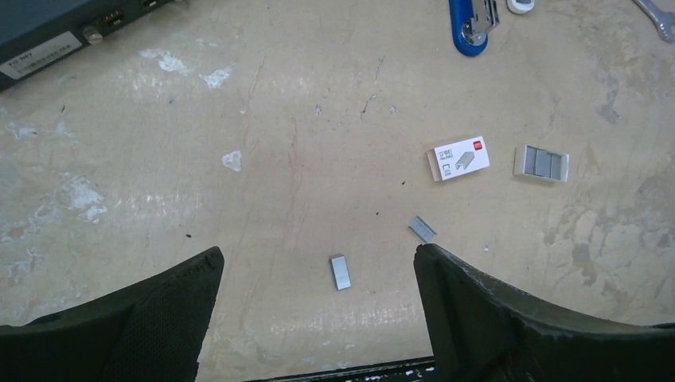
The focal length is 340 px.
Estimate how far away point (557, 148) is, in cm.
36.8
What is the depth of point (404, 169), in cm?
32.0
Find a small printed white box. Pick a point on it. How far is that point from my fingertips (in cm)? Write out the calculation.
Where the fingertips would meet: pixel (324, 252), depth ≈ 14.8 cm
Small printed white box: pixel (458, 158), depth ≈ 31.7 cm
Ahead = object depth - fingertip depth = 31.7 - 14.8 = 16.9 cm
Right of the fingertips ≈ 11.5 cm
Down from the fingertips ≈ -5.8 cm
Total distance = √(ahead² + right² + down²) = √(16.9² + 11.5² + (-5.8)²) = 21.2 cm
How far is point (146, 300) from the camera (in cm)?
8.7
